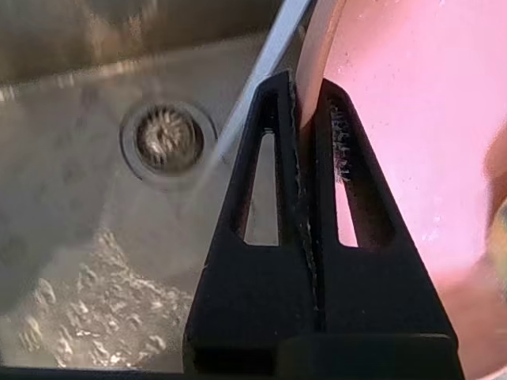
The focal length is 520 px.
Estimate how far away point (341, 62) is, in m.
0.141
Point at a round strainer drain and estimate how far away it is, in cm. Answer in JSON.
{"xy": [167, 129], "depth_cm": 63.6}
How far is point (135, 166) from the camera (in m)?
0.607
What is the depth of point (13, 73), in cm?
56.1
